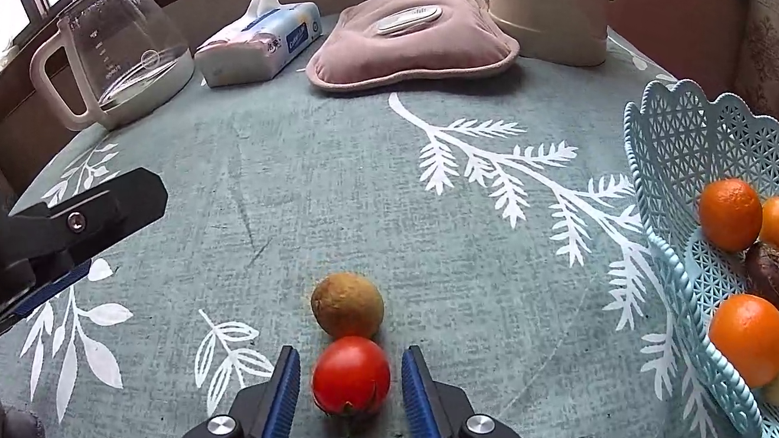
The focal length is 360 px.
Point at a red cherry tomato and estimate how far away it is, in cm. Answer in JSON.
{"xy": [353, 373], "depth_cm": 10.8}
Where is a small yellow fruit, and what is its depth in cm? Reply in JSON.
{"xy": [346, 304], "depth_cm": 12.5}
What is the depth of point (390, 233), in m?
0.17
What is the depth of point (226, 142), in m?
0.25
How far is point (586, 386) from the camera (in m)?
0.11
